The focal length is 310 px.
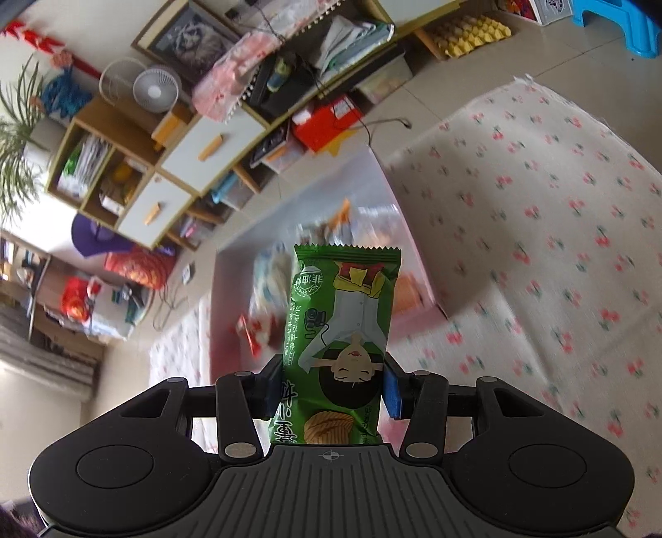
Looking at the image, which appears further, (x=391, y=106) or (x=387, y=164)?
(x=391, y=106)

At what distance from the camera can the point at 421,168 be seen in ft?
1.014

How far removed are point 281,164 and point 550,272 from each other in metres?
1.055

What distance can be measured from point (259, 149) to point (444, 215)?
926 millimetres

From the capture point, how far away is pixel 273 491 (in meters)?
0.045

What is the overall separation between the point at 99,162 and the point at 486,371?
48.52 inches

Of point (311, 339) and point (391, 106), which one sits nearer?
point (311, 339)

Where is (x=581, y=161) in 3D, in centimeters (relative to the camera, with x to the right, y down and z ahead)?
(22.4, -11.1, 19.2)

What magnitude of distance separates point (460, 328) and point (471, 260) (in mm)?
59

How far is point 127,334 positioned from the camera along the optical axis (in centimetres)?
160.0

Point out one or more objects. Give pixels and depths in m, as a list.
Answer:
- green snack packet (339,331): 0.115 m
- pink box (231,303): 0.385 m

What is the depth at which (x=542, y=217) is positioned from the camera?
21.1 centimetres

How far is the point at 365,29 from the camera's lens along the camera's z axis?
0.699 metres

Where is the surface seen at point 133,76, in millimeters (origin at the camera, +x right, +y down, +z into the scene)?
(-737, -776, 768)

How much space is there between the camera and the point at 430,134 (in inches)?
12.57

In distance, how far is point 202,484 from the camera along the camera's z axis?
0.044 m

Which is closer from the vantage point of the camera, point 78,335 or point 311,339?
point 311,339

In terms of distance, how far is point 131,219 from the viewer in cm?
105.9
